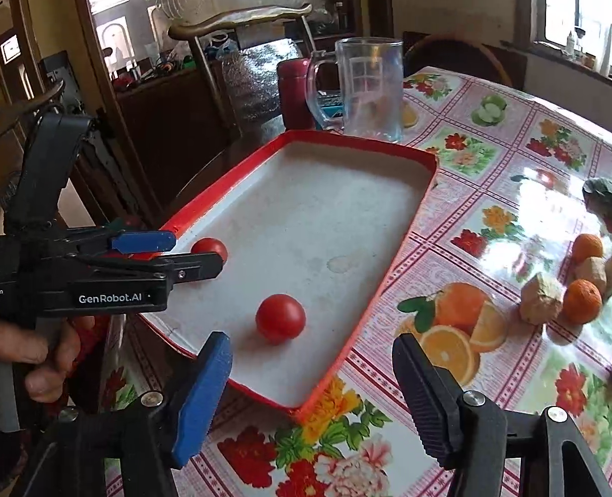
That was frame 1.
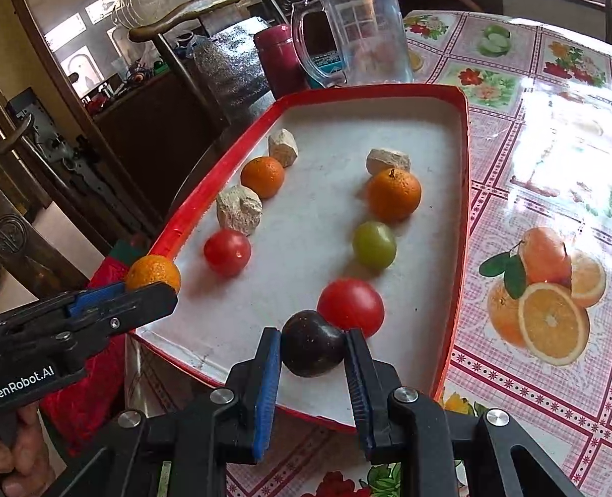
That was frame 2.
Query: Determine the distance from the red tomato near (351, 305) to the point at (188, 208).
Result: 0.17 meters
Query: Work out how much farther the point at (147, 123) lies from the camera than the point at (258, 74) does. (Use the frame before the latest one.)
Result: 0.33 meters
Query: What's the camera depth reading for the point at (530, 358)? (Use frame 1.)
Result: 0.17 meters
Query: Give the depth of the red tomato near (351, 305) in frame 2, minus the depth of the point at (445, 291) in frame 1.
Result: -0.09 meters
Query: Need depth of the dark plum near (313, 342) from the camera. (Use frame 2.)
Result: 0.12 meters
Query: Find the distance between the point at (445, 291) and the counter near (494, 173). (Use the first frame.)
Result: 0.21 meters
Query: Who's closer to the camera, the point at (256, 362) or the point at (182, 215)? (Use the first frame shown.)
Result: The point at (256, 362)
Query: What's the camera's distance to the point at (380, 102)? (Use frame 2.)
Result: 0.30 meters
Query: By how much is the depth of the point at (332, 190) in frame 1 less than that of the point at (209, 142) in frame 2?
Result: 0.81 meters
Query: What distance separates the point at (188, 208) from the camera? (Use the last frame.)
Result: 0.24 meters
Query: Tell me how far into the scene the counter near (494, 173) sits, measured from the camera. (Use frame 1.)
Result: 0.33 meters
